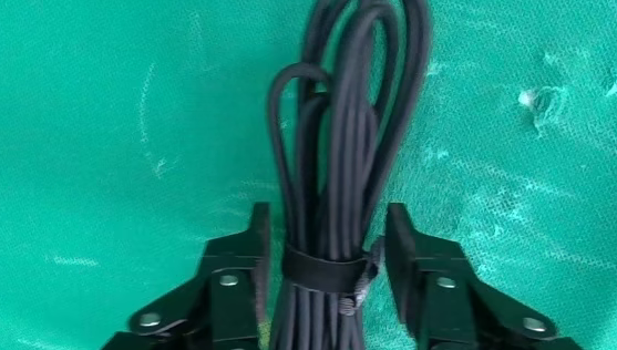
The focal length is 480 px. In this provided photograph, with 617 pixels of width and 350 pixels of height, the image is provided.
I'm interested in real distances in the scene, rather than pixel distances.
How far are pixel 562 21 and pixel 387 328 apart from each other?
118 millimetres

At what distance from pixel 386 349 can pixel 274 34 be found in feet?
0.394

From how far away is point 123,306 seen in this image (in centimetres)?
18.7

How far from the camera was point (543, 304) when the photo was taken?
0.166m

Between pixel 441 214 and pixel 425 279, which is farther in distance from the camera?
pixel 441 214

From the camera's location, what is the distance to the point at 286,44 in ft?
0.542

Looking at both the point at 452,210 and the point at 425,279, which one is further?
the point at 452,210

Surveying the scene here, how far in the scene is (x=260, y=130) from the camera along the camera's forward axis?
0.559ft

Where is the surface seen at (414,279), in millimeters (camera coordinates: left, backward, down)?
(-28, -125, 27)

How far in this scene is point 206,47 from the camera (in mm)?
168

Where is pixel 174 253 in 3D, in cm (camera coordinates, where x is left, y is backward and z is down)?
(5.1, -18.1, 3.0)

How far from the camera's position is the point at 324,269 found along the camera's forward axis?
145mm

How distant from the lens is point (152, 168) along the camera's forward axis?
0.581ft

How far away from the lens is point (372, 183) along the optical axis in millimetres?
150

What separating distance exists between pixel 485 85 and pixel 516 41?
0.053 feet

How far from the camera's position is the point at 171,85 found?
0.564ft

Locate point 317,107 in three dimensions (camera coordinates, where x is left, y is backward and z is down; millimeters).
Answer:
(-3, -144, -20)

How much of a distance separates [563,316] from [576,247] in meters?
0.025

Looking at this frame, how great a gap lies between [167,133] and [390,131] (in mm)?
80
